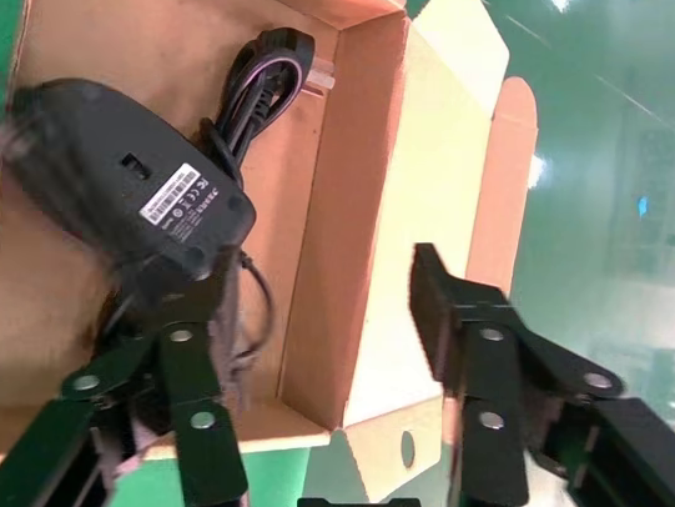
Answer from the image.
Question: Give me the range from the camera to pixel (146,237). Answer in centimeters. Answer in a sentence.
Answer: From the viewpoint of this photo, pixel (146,237) is 20.5 centimeters away.

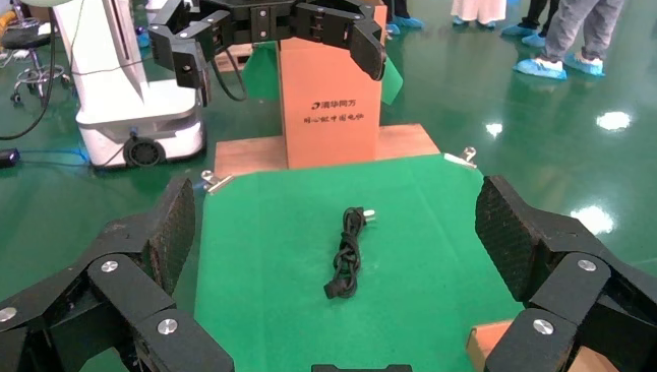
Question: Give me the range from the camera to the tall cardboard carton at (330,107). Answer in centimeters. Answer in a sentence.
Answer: From the viewpoint of this photo, the tall cardboard carton at (330,107) is 173.4 centimeters away.

